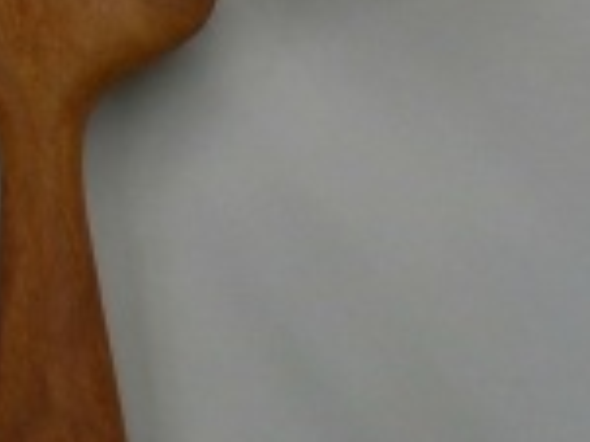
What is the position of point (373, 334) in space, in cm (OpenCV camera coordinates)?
(1.8, 2.7, 19.9)

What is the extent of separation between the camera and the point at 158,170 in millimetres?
208

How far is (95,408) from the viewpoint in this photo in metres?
0.169

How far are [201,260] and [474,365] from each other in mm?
69

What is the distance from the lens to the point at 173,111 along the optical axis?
0.213 m

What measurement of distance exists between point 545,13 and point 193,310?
12.5 cm

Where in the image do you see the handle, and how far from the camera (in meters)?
(44,389), 0.166 meters

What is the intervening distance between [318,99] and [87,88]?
62 millimetres

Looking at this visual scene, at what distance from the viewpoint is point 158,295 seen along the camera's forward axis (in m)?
0.197

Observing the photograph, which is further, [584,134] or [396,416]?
[584,134]

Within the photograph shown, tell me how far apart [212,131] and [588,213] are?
96mm

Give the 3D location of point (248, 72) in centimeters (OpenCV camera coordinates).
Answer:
(-1.2, -3.7, 21.9)

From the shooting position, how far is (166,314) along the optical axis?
0.196m

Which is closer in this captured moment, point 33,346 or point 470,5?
point 33,346

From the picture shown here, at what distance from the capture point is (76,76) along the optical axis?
0.179 m

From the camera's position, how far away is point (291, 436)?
18.9 cm

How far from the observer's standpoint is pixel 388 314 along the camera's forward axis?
20.1 cm
